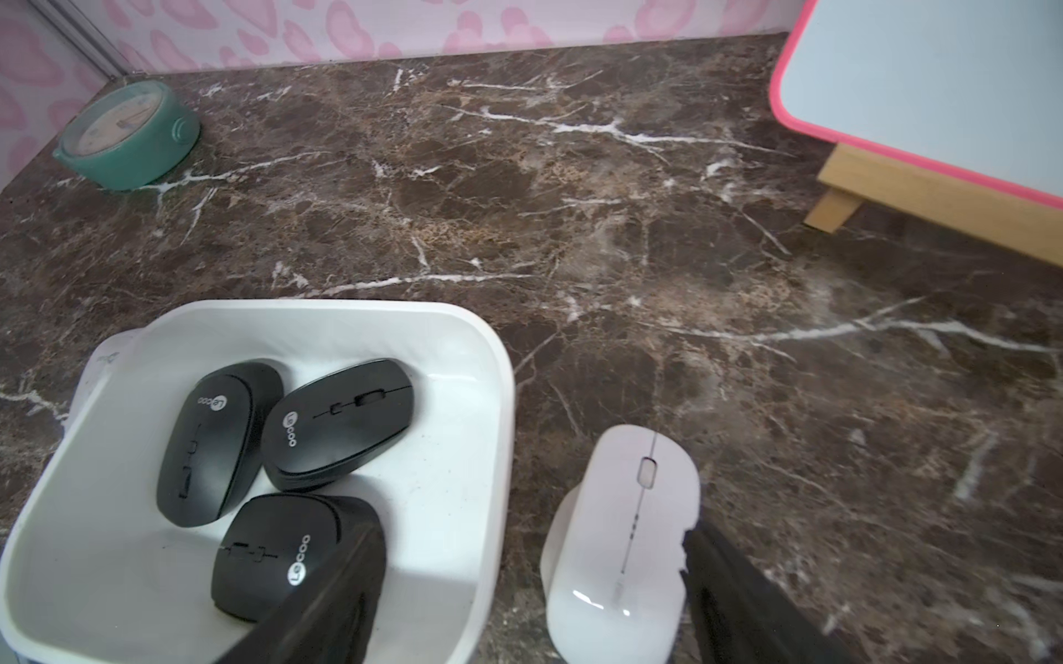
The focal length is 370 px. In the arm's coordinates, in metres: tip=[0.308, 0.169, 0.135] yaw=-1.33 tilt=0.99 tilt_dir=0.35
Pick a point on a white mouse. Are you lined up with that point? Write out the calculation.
White mouse: pixel (614, 559)
Going straight down, the gripper lands at: (562, 553)
Gap right in the picture ≈ 0.024 m
Gap up in the picture ≈ -0.002 m
Picture right, in the arm's axes = (cos(yaw), sin(yaw)) = (cos(-1.33), sin(-1.33)) = (0.238, -0.971)
Picture up, in the arm's axes = (-sin(yaw), cos(yaw)) = (0.971, 0.238)
Move = gap right * picture right + gap up * picture up = 0.024 * (0.238, -0.971) + (-0.002) * (0.971, 0.238) = (0.004, -0.024) m
Target = tip + move = (0.308, 0.169) + (0.004, -0.024) = (0.312, 0.145) m
Distance to move = sqrt(0.004^2 + (-0.024)^2) = 0.024 m
Lined up (within 0.02 m)? 0.024 >= 0.02, so no
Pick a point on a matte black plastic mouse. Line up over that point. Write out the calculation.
Matte black plastic mouse: pixel (285, 533)
Going straight down, the gripper lands at: (562, 553)
Gap right in the picture ≈ -0.144 m
Gap up in the picture ≈ 0.009 m
Picture right, in the arm's axes = (cos(yaw), sin(yaw)) = (cos(-1.33), sin(-1.33)) = (0.238, -0.971)
Picture up, in the arm's axes = (-sin(yaw), cos(yaw)) = (0.971, 0.238)
Move = gap right * picture right + gap up * picture up = -0.144 * (0.238, -0.971) + 0.009 * (0.971, 0.238) = (-0.026, 0.142) m
Target = tip + move = (0.308, 0.169) + (-0.026, 0.142) = (0.282, 0.311) m
Distance to move = sqrt((-0.026)^2 + 0.142^2) = 0.144 m
Lined up to begin with (within 0.02 m)? 0.144 >= 0.02, so no
